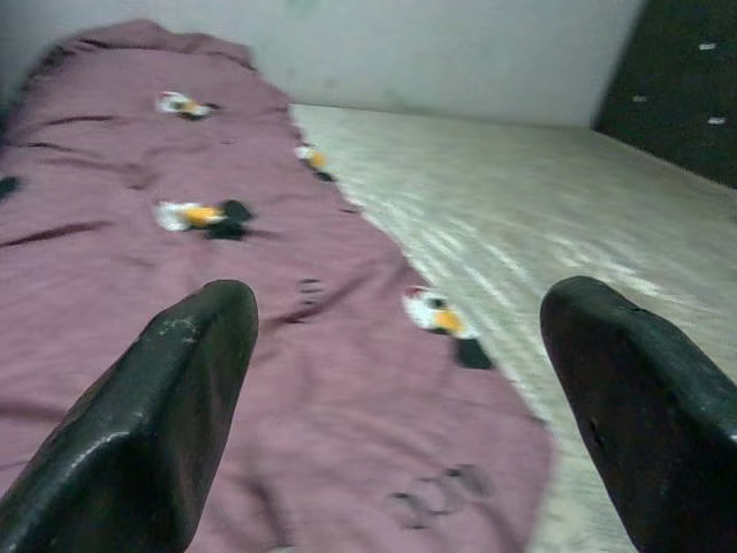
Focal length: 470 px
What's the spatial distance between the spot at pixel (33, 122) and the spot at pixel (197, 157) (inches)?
11.3 inches
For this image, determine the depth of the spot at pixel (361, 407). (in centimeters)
33.1 centimeters
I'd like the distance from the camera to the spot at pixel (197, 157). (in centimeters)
75.2 centimeters
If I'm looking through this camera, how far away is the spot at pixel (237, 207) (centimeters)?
64.1 centimeters
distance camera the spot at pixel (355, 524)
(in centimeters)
22.9 centimeters
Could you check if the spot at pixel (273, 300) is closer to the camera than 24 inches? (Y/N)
Y
